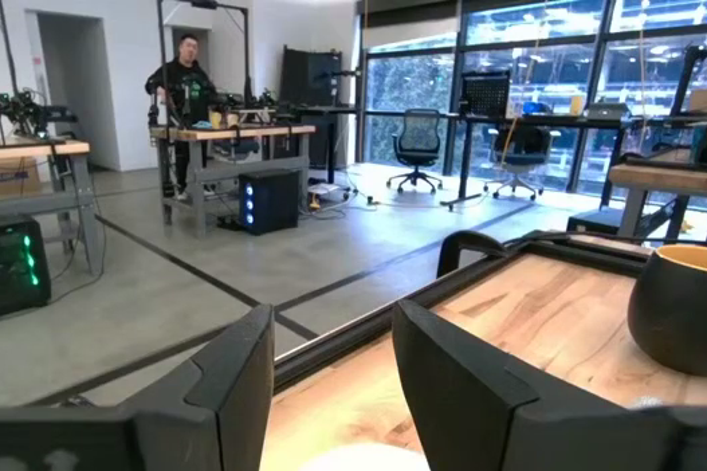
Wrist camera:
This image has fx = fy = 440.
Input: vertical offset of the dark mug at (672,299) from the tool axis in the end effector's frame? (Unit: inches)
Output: Down by 5.0 in
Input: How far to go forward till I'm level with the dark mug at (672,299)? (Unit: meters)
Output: 0.261 m
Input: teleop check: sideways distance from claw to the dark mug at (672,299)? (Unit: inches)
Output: Right by 13.4 in
